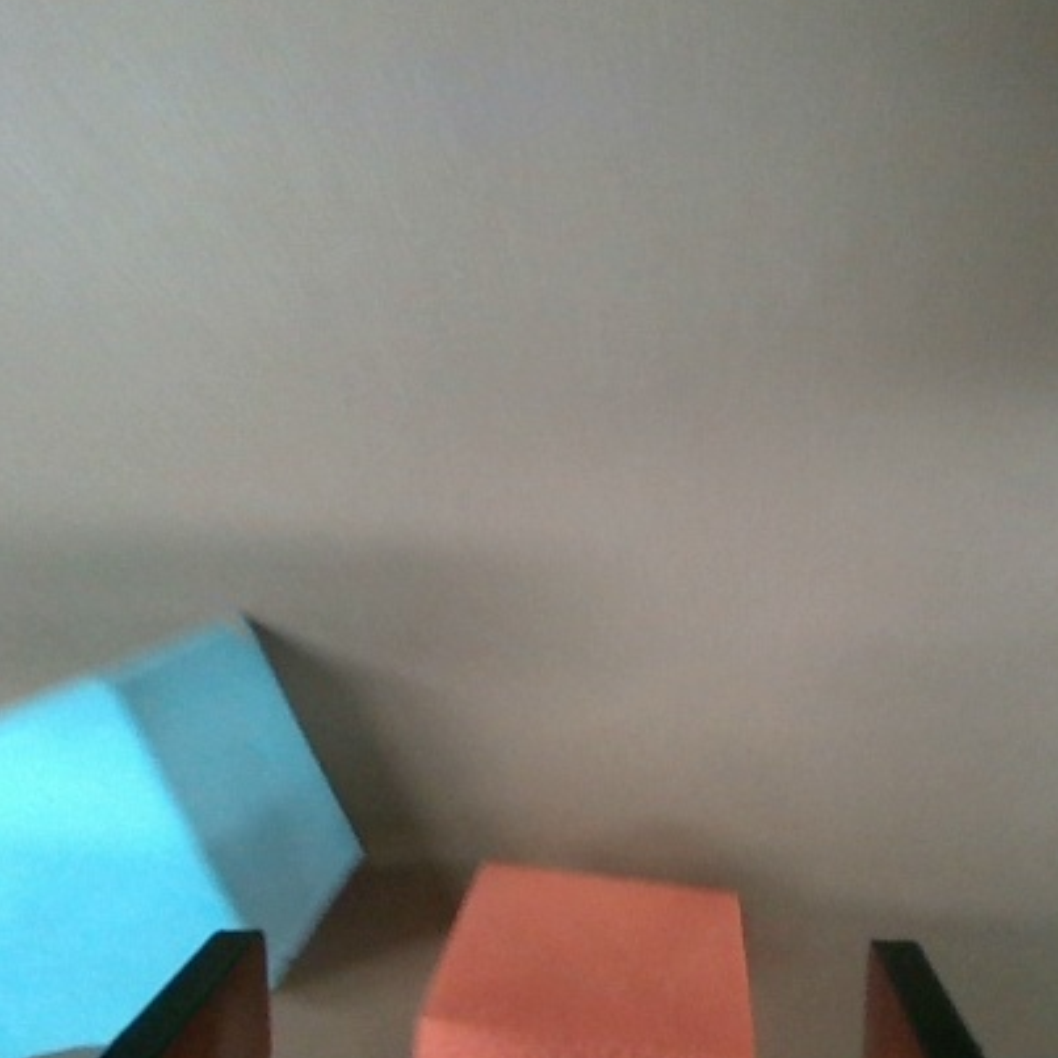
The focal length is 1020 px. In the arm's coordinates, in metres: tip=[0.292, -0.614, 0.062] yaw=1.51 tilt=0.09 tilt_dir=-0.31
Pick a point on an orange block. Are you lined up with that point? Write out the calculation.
Orange block: at (586, 1040)
Where the gripper would land: (593, 830)
Gap right in the picture ~ 0.002 m
Gap up in the picture ~ -0.013 m
Picture right, in the arm's axes = (cos(yaw), sin(yaw)) = (cos(1.51), sin(1.51)) = (0.061, 0.998)
Picture up, in the arm's axes = (-sin(yaw), cos(yaw)) = (-0.998, 0.061)
Move = gap right * picture right + gap up * picture up = 0.002 * (0.061, 0.998) + (-0.013) * (-0.998, 0.061) = (0.013, 0.001) m
Target = tip + move = (0.292, -0.614) + (0.013, 0.001) = (0.305, -0.613) m
Distance to move = sqrt(0.013**2 + 0.001**2) = 0.013 m
Lined up (within 0.02 m)? 0.013 < 0.02, so yes
